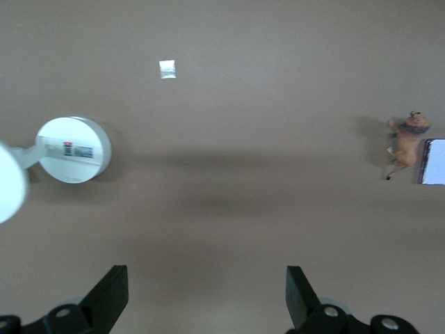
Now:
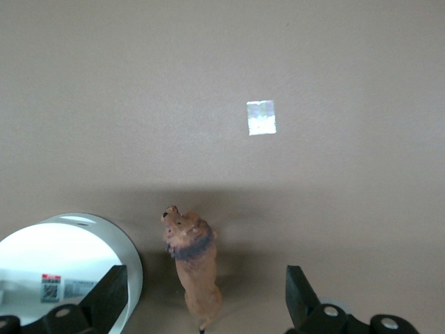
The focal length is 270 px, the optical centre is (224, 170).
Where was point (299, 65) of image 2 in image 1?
[187, 40]
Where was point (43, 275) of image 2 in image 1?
[64, 142]
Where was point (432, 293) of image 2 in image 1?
[258, 165]
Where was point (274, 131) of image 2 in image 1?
[174, 77]
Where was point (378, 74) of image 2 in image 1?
[230, 46]
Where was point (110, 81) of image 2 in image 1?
[90, 48]
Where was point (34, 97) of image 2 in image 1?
[53, 56]
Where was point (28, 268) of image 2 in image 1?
[57, 138]
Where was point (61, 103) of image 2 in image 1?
[66, 59]
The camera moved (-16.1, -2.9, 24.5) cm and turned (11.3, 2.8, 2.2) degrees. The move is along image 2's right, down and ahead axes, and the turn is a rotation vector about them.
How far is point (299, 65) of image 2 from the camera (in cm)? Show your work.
In image 1: (187, 40)
Lens distortion: small
Corrected for the turn = (187, 40) rotated by (-11.3, -2.8, -2.2) degrees = (173, 101)
Disparity in x = 173 - 299 = -126 px
Pixels from centre = 173 - 224 = -51 px
Depth = (focal length · move right - pixels from centre · move ahead) / disparity = (270 · (-16.1) - (-51) · 24.5) / (-126) = (-4347 - (-1249.5)) / (-126) = -3097.5 / (-126) = 24.6 cm
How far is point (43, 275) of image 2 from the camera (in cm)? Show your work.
In image 1: (64, 142)
Lens distortion: small
Corrected for the turn = (64, 142) rotated by (-11.3, -2.8, -2.2) degrees = (45, 202)
Disparity in y = 202 - 275 = -73 px
Pixels from centre = 202 - 170 = 32 px
Depth = (focal length · move down - pixels from centre · move ahead) / disparity = (270 · (-2.9) - 32 · 24.5) / (-73) = (-783 - 784) / (-73) = -1567 / (-73) = 21.5 cm
